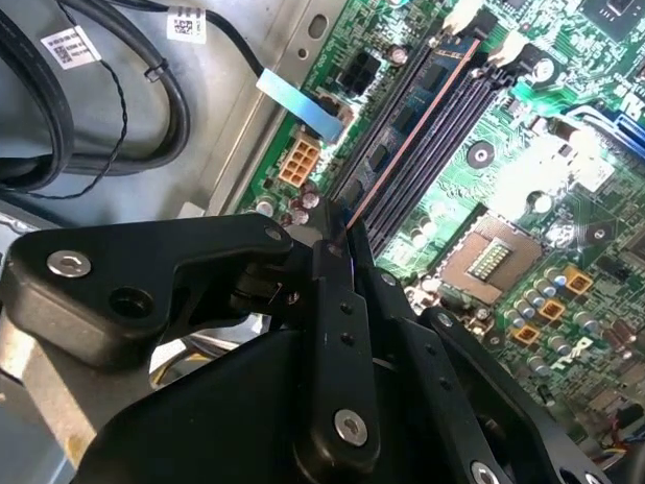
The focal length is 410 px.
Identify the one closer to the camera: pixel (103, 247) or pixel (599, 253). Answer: pixel (103, 247)
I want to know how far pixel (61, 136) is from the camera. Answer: 6.0 in
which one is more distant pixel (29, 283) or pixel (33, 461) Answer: pixel (33, 461)
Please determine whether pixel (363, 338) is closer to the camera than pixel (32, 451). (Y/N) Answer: Y
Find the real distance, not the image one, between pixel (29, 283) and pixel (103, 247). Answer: 0.6 in
